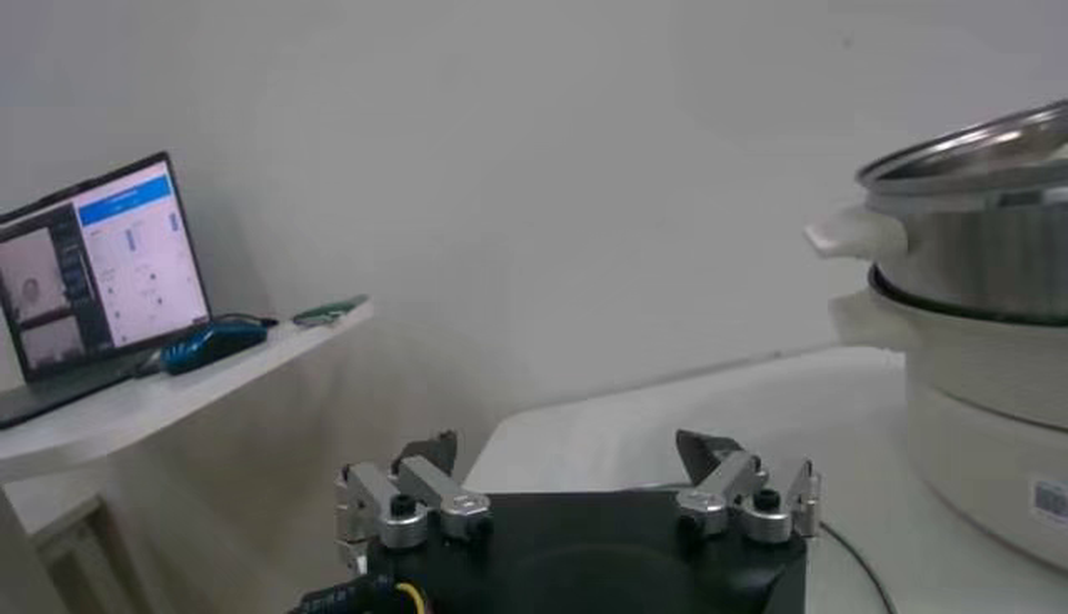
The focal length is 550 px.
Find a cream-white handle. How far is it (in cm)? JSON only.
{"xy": [861, 232], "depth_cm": 32.2}
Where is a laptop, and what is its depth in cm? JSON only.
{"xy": [102, 286], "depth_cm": 75.3}
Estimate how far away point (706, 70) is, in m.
0.603
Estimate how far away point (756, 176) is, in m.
0.620
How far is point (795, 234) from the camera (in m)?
0.628
